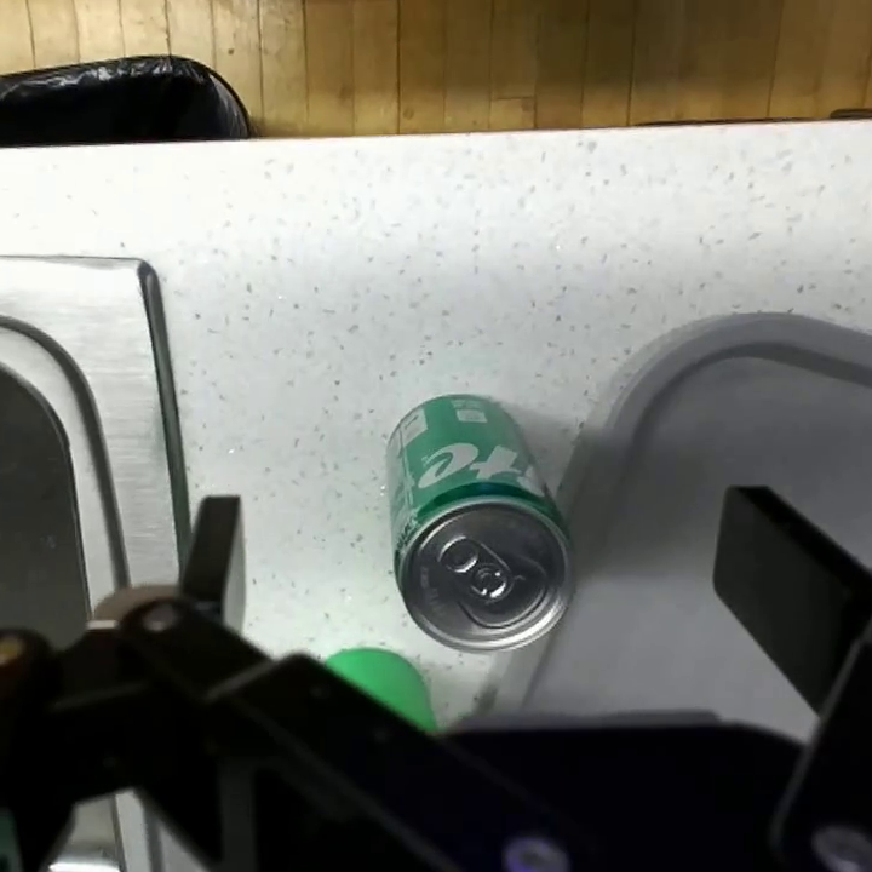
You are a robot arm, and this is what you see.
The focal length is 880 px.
The green can seen at (482, 549) is roughly 5.2 cm across.
Looking through the camera, the green can seen at (482, 549) is about 27.3 cm away.
